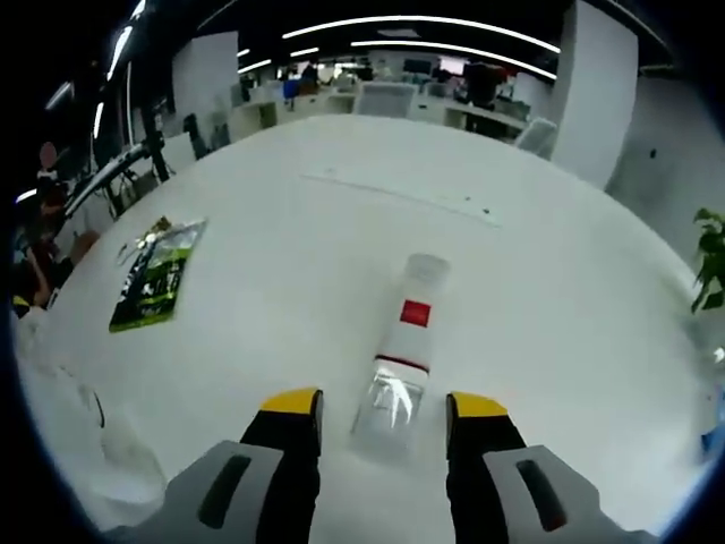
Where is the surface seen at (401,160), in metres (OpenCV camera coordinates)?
(0.042, -0.207, 0.369)

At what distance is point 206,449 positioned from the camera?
88mm

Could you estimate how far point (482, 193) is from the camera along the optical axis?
302 millimetres

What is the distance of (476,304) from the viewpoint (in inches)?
6.70

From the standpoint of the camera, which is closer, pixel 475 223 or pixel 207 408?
pixel 207 408

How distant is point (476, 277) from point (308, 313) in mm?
137

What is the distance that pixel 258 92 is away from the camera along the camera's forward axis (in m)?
2.123

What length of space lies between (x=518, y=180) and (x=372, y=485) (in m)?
0.483

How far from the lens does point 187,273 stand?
0.594 feet

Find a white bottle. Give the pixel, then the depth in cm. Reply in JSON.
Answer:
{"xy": [406, 340], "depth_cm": 11.8}

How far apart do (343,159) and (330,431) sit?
38.7 centimetres

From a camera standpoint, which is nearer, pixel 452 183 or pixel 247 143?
pixel 452 183

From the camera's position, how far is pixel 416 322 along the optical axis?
0.410ft

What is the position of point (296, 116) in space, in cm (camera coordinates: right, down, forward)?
(-88.7, -183.3, 207.1)

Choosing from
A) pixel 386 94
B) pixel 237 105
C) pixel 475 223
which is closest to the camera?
pixel 475 223

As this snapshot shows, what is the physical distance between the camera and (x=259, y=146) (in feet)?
1.526

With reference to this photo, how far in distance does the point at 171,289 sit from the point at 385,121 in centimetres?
73.9

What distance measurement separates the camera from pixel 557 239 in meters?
0.242
